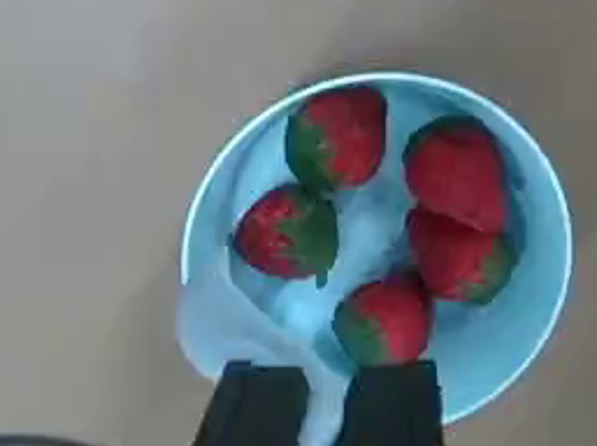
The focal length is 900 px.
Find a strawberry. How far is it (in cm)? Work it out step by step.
Position in the image: (337, 128)
Endpoints: (286, 139), (384, 139)
Size in the image = 384 − 286 = 98 px
Physical size ≈ 3.1 cm
Depth = focal length × physical size / size in the image = 900 × 3.1 / 98 = 28.5 cm
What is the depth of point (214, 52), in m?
0.302
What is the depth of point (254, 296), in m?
0.306
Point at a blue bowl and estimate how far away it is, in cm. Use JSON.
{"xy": [482, 349], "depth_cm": 29.8}
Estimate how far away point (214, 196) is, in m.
0.275
